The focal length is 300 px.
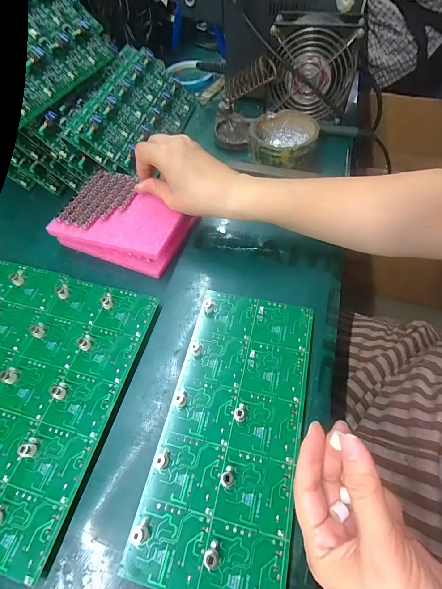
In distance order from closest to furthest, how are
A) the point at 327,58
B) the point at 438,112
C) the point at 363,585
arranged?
the point at 363,585 < the point at 327,58 < the point at 438,112

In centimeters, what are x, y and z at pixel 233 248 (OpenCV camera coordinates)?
(1.5, -5.5, 35.6)

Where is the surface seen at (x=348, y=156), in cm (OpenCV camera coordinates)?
(20.4, -22.1, 48.3)

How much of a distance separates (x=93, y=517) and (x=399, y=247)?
0.355m

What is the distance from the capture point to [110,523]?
219 mm

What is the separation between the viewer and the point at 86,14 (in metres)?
0.407

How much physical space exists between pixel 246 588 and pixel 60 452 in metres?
0.164

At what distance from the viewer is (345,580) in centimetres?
16.3

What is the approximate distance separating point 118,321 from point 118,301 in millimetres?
23

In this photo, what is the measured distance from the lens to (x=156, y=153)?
302 millimetres

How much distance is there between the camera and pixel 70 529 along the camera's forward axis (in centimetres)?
22.2

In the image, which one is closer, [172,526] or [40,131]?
[172,526]

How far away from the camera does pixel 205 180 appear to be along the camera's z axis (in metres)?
0.301

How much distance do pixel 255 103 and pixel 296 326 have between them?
41.6 centimetres

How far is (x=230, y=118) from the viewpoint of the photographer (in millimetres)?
472

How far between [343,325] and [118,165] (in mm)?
372

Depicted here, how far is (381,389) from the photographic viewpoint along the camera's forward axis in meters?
0.352

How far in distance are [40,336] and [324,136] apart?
468mm

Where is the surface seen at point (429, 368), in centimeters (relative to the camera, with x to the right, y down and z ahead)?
(21.6, 7.6, 31.2)

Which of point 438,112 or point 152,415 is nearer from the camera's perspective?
point 152,415

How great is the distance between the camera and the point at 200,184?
11.88 inches

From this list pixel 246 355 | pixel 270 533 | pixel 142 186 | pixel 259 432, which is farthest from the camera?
pixel 142 186

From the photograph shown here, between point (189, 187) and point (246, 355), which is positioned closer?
point (246, 355)
